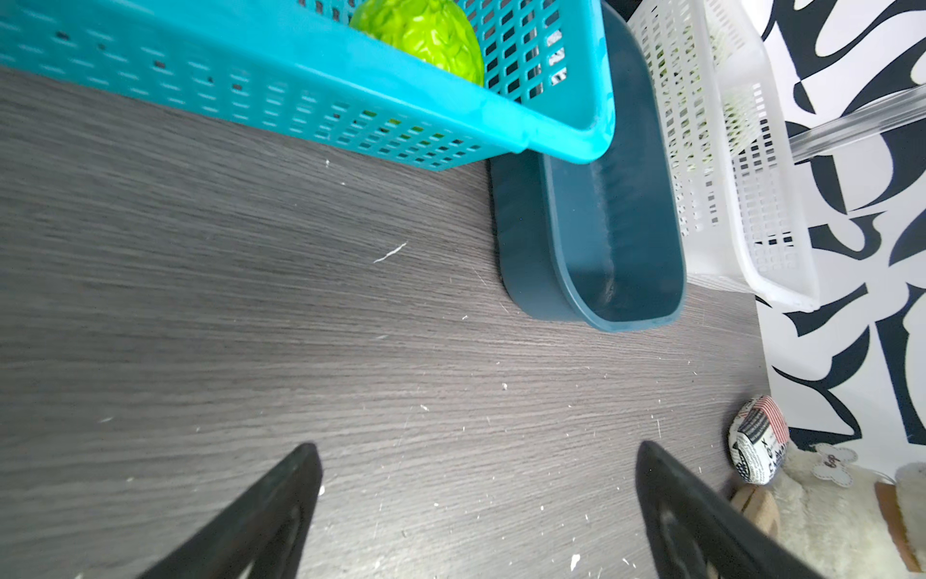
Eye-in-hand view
Scanning the photo from its left edge to its right, does the centre come after or before the teal basket @ 271,65? Answer: after
To tow the teal basket @ 271,65 further from the centre of the photo, which side of it should the rope be tied to, left or right? Answer: left
